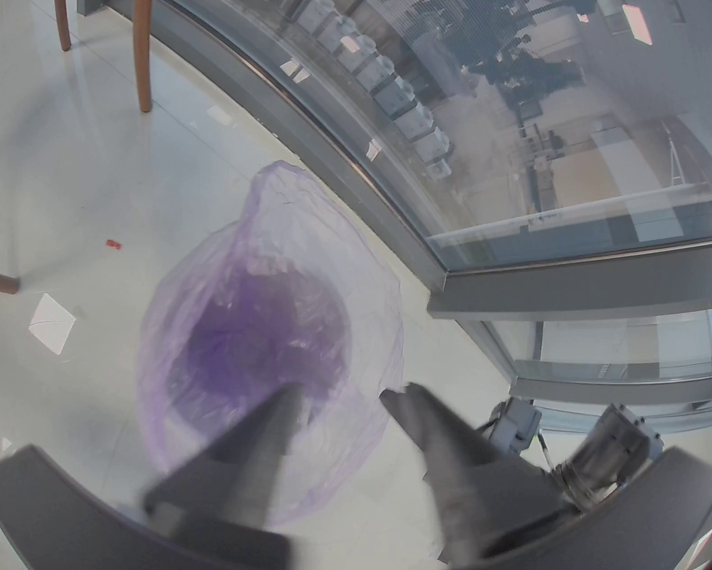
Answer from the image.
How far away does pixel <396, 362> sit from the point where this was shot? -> 703 mm.
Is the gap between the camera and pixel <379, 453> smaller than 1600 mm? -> Yes.
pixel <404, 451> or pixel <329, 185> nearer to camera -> Pixel <329, 185>.
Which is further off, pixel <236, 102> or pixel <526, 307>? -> Pixel <526, 307>.
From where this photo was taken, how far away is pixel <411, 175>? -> 550 mm.
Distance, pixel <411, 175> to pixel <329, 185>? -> 211 mm.
